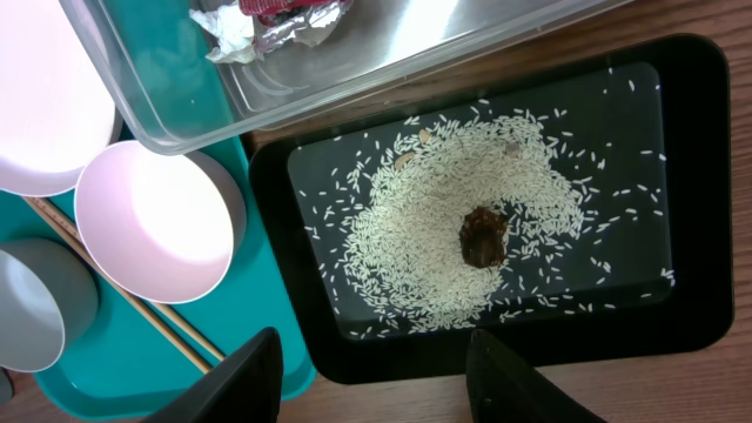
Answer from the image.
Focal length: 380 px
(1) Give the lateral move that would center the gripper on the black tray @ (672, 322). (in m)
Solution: 0.20 m to the right, more or less.
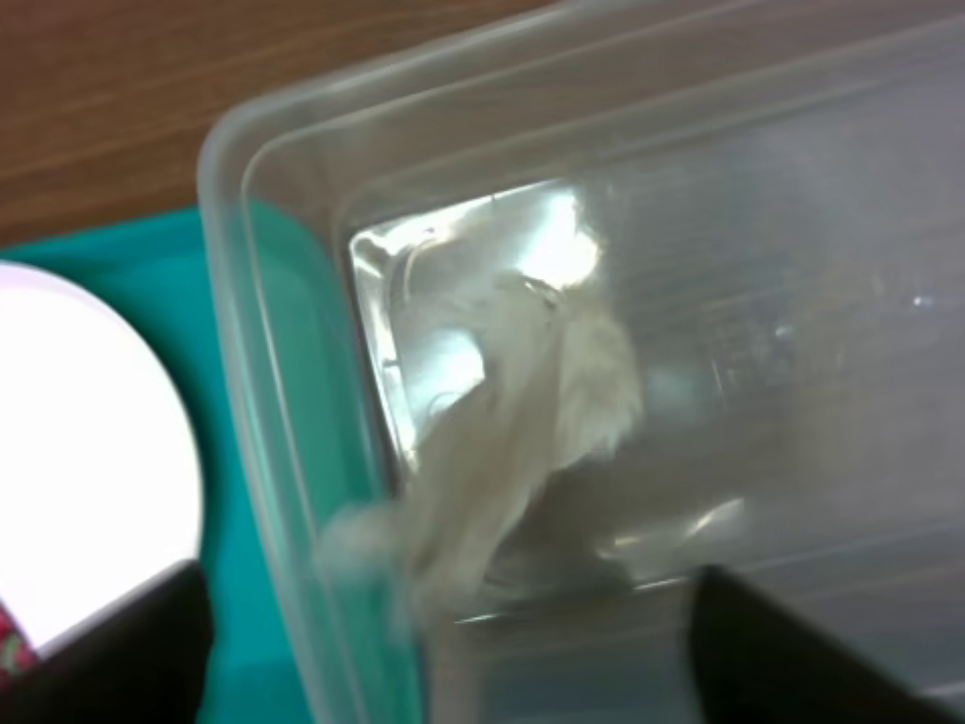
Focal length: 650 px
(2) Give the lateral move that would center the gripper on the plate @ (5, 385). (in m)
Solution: 0.19 m to the left, more or less.
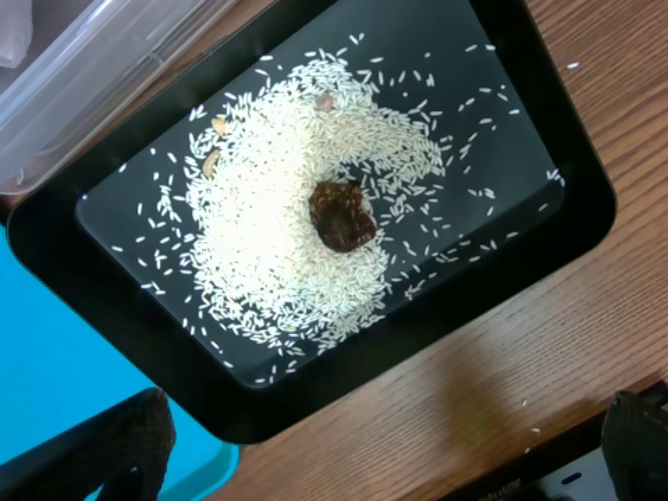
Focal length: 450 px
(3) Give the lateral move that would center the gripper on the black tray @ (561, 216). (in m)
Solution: 0.11 m to the right, more or less.
